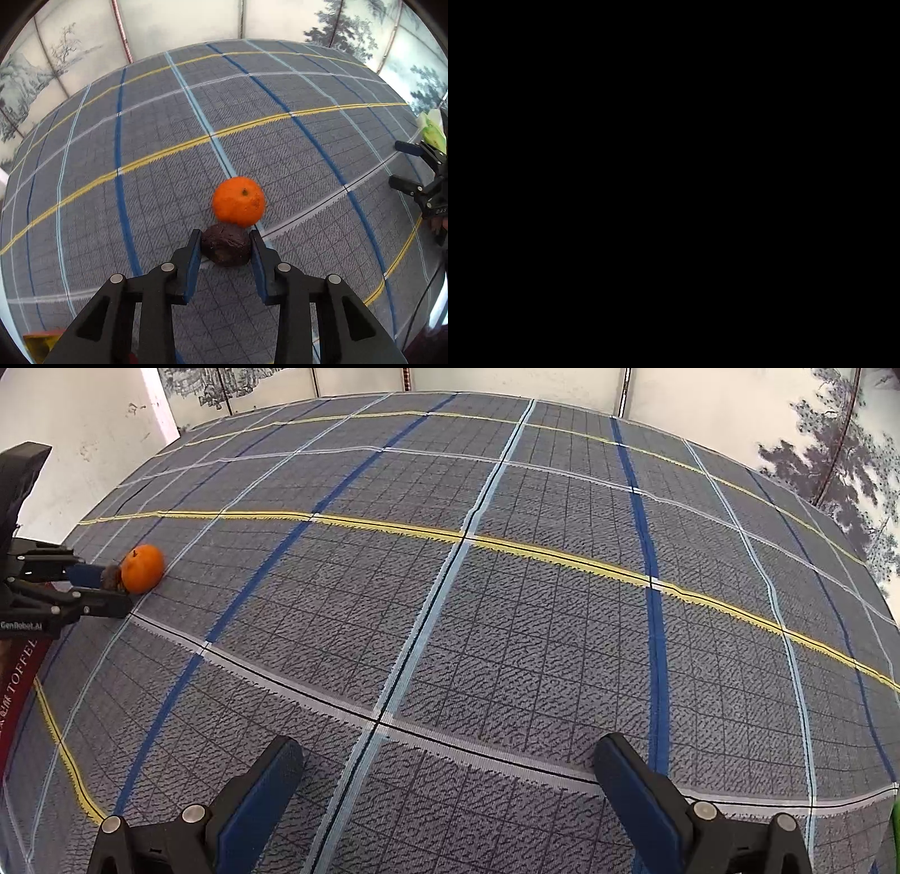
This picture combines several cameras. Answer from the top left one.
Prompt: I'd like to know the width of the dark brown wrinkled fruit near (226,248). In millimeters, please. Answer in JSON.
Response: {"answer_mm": 32}

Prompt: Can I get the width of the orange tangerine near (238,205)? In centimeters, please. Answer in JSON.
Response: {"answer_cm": 3.8}

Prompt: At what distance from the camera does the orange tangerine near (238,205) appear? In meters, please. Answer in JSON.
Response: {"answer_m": 0.110}

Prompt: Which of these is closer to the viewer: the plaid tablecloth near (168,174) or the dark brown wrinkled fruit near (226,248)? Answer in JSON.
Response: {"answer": "dark brown wrinkled fruit"}

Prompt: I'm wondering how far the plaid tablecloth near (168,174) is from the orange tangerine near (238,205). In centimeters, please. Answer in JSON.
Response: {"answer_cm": 7.6}

